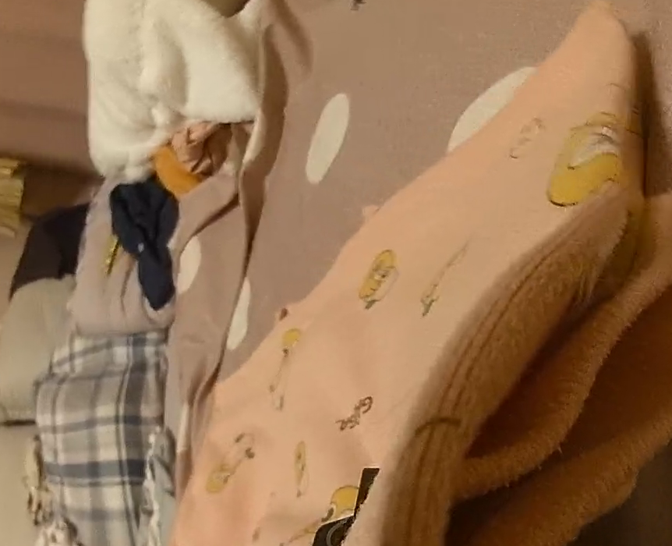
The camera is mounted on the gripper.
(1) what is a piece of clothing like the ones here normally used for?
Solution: it's worn on the body to cover it and keep it warm.
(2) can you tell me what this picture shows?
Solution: it shows a peach-colored fabric item with small yellow prints and a fuzzy lining on a mauve sheet with white spots, with a fluffy white item, a dark blue cloth and other fabrics, including a plaid one, behind it.
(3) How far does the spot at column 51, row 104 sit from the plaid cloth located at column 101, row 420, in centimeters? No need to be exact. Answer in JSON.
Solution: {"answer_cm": 101}
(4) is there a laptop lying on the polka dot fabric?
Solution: no, there isn't one.
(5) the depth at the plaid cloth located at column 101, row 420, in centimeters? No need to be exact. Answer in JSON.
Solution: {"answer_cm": 74}
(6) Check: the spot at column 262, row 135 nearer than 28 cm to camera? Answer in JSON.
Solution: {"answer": false}
